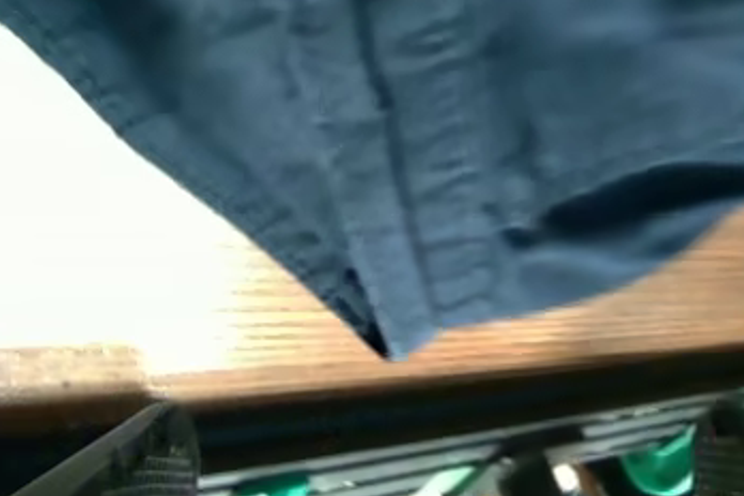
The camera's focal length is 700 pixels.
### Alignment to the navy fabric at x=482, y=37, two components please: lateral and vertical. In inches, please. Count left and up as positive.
-0.3, +1.7

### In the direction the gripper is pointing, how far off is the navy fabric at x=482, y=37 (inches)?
2.0

